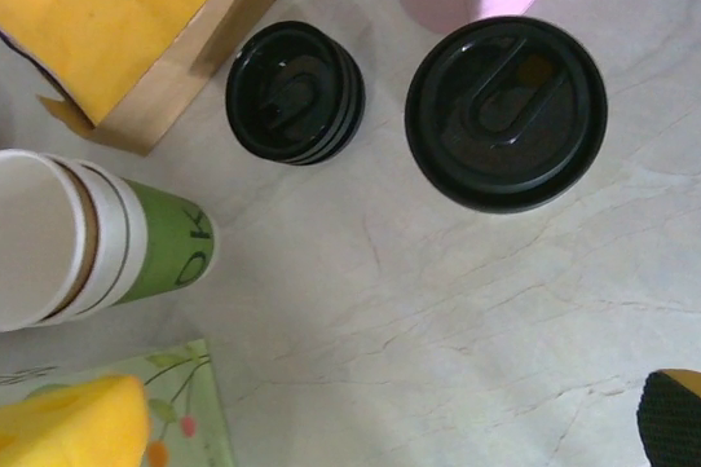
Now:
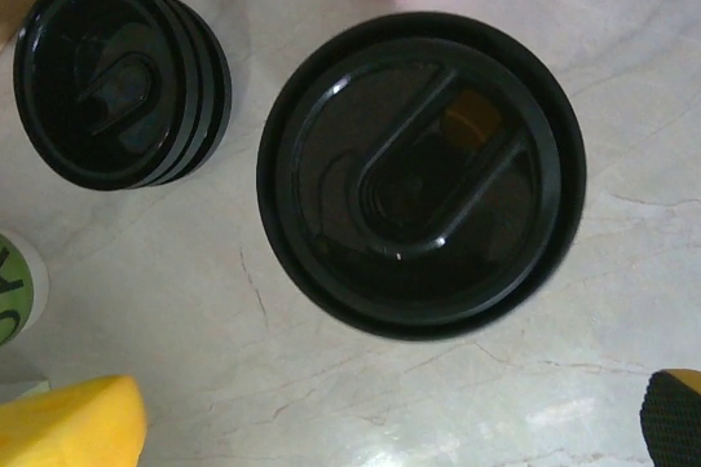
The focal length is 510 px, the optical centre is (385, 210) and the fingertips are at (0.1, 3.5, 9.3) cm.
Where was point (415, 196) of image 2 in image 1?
[500, 113]
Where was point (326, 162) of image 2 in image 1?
[449, 97]
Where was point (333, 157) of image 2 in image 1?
[452, 94]
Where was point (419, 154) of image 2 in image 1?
[503, 90]
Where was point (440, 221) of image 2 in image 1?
[516, 126]
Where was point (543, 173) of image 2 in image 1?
[578, 92]
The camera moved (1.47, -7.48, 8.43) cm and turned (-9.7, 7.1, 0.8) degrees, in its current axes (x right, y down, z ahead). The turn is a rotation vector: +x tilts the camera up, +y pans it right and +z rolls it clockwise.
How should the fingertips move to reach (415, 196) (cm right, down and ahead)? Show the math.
In image 1: (500, 113)
Lens distortion: small
Without the rotation = (500, 113) rotated by (9.7, -7.1, -0.8) degrees = (437, 21)
Shift in y = 21 - 196 = -175 px
Pixels from centre = 21 - 210 = -189 px
Depth = (focal length × move down - pixels from centre × move ahead) / shift = (510 × (-7.48) - (-189) × 8.43) / (-175) = (-3814.8 - (-1593.27)) / (-175) = -2221.53 / (-175) = 12.7 cm
Right of the camera = (x - centre x) × depth / focal length = (415 - 385) × 12.7 / 510 = 0.7 cm
Down from the camera = (y - centre y) × depth / focal length = (196 - 210) × 12.7 / 510 = -0.3 cm
Offset = (right, down, depth) - fingertips = (0.7, -0.3, 12.7) - (0.1, 3.5, 9.3) = (0.6, -3.8, 3.4) cm
If I closed now, would that point be between the fingertips? no
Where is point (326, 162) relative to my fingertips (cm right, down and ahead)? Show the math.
In image 1: (449, 97)
Lens distortion: small
Without the rotation = (449, 97) rotated by (9.7, -7.1, -0.8) degrees = (385, 3)
Shift in y = 3 - 162 = -159 px
Pixels from centre = 3 - 210 = -207 px
Depth = (focal length × move down - pixels from centre × move ahead) / shift = (510 × (-7.48) - (-207) × 8.43) / (-159) = (-3814.8 - (-1745.01)) / (-159) = -2069.79 / (-159) = 13.0 cm
Right of the camera = (x - centre x) × depth / focal length = (326 - 385) × 13.0 / 510 = -1.5 cm
Down from the camera = (y - centre y) × depth / focal length = (162 - 210) × 13.0 / 510 = -1.2 cm
Offset = (right, down, depth) - fingertips = (-1.5, -1.2, 13.0) - (0.1, 3.5, 9.3) = (-1.6, -4.7, 3.7) cm
If I closed now, would that point be between the fingertips? no
